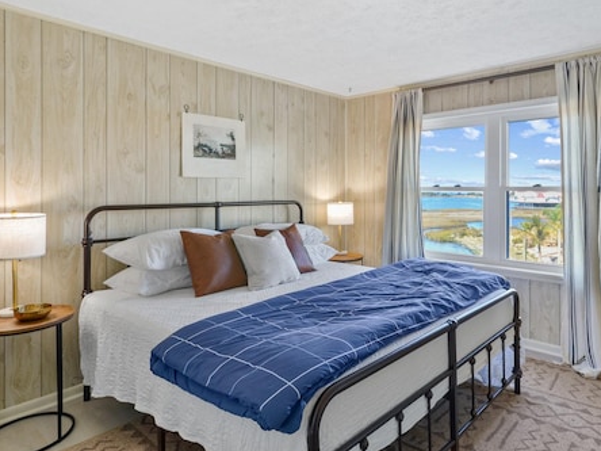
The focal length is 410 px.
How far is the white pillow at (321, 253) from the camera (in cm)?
376.8
